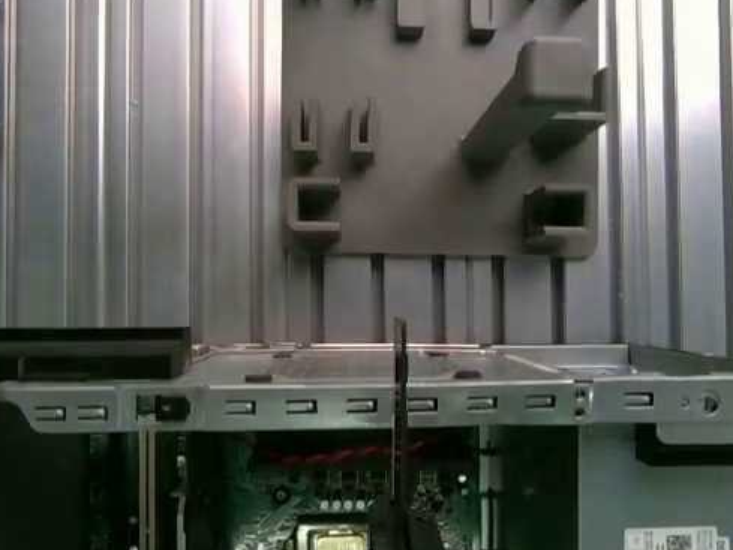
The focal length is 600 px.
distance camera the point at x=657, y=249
I'd estimate 39.6 centimeters.
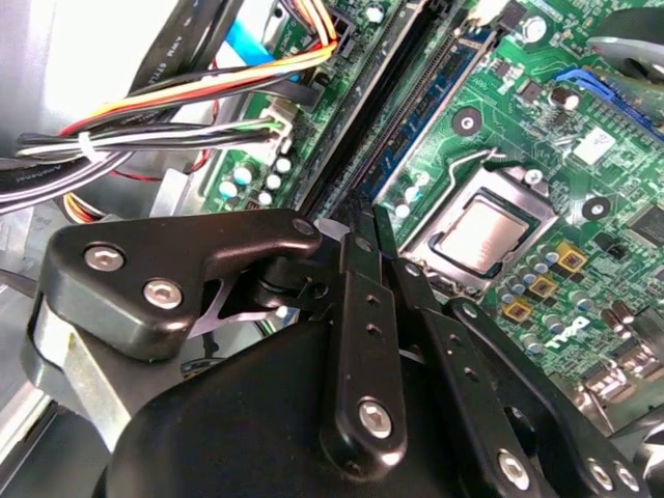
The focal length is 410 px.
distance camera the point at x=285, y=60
I'd estimate 12.1 centimeters.
